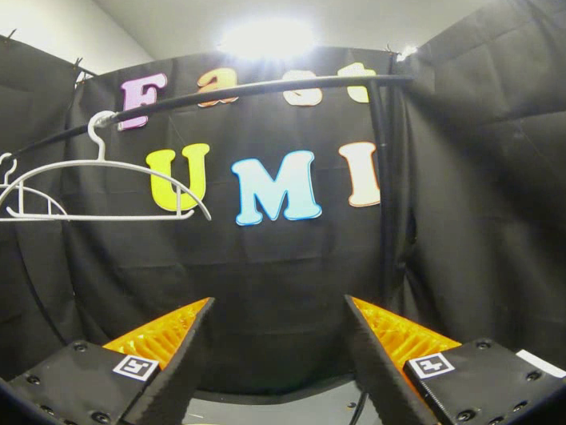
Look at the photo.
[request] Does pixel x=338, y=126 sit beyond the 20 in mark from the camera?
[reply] Yep.
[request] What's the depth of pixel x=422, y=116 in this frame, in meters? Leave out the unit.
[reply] 0.897
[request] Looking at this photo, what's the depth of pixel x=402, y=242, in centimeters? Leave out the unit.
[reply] 95.0
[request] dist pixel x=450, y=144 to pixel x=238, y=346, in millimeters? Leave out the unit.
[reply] 1220
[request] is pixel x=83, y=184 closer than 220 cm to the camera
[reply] Yep.
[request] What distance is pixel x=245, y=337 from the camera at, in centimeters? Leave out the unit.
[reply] 92.7
